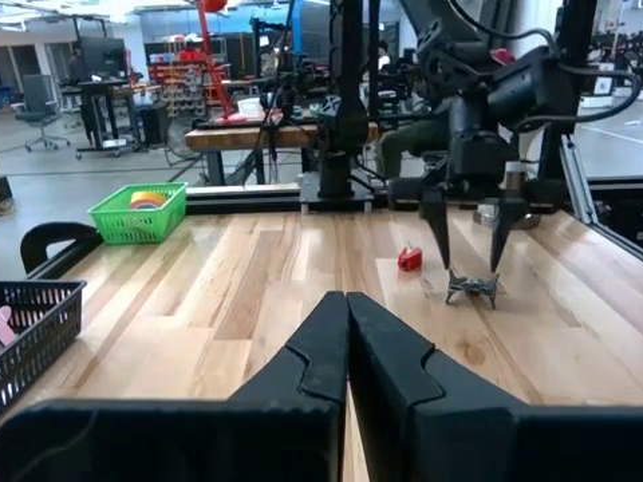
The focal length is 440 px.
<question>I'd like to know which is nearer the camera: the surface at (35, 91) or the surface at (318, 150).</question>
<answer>surface at (318, 150)</answer>
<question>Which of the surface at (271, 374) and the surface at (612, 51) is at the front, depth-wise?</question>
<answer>surface at (271, 374)</answer>
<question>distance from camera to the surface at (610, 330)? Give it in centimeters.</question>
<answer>41.5</answer>
